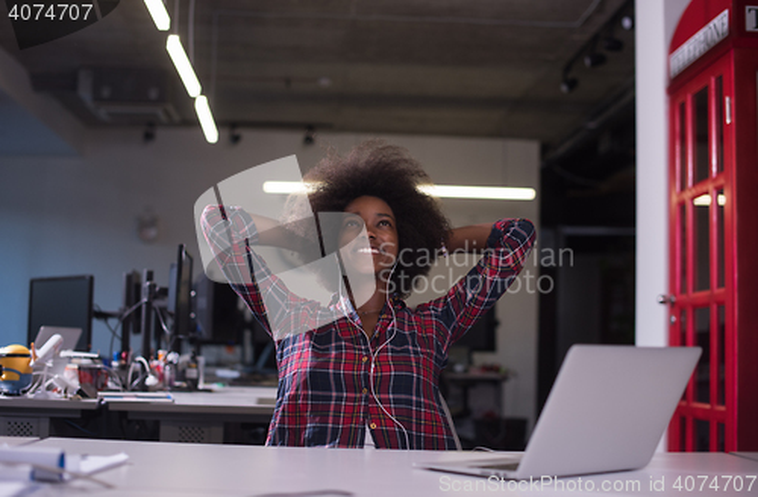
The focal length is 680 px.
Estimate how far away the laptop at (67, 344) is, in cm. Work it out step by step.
Opposite edges: (33, 342), (77, 342)
Physical size ≈ 20.2 cm
Size in pixels = 77 − 33 = 44 px
Distance from the camera = focal length × physical size / size in pixels = 680 × 20.2 / 44 = 312.2 cm
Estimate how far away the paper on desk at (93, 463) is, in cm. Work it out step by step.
Opposite edges: (65, 463), (126, 461)
Physical size ≈ 9.0 cm
Size in pixels = √((126 − 65)² + (463 − 461)²) = 61 px
Distance from the camera = focal length × physical size / size in pixels = 680 × 9.0 / 61 = 100.3 cm
